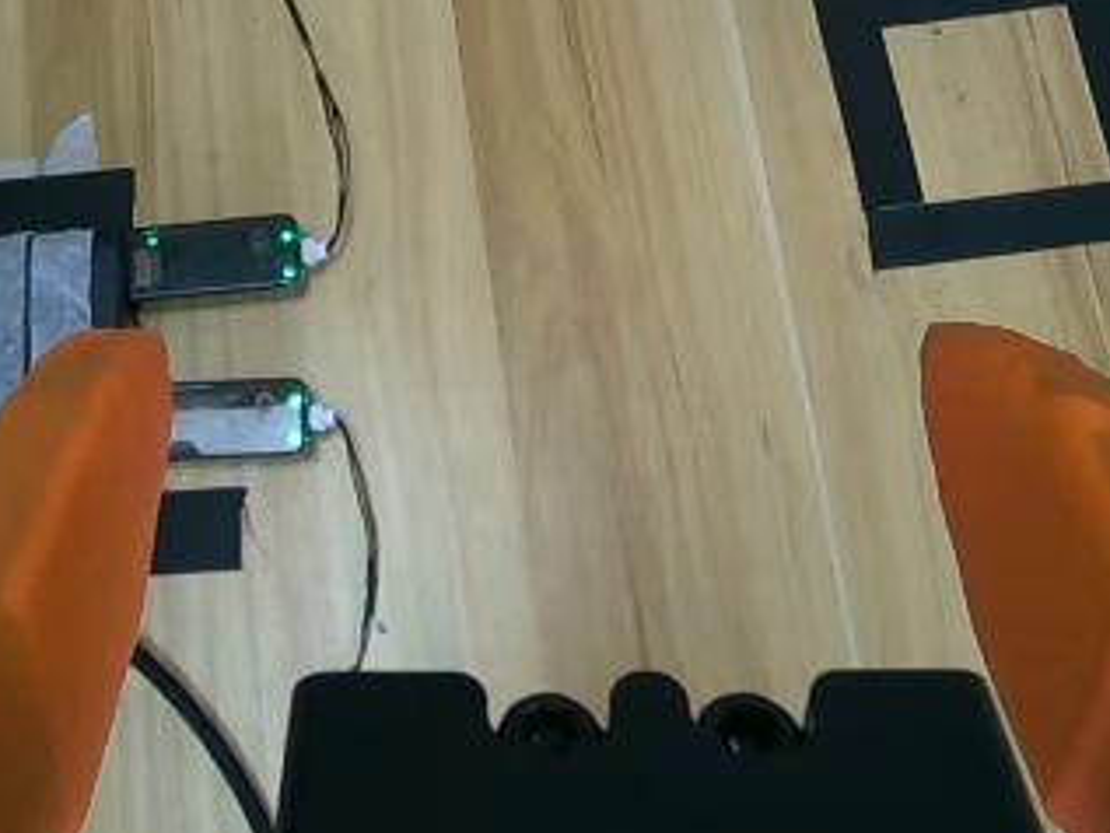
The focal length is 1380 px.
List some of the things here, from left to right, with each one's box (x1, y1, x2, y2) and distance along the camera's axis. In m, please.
1. small black electronic device: [126, 217, 308, 304], 0.420 m
2. small black electronic device: [168, 378, 329, 462], 0.408 m

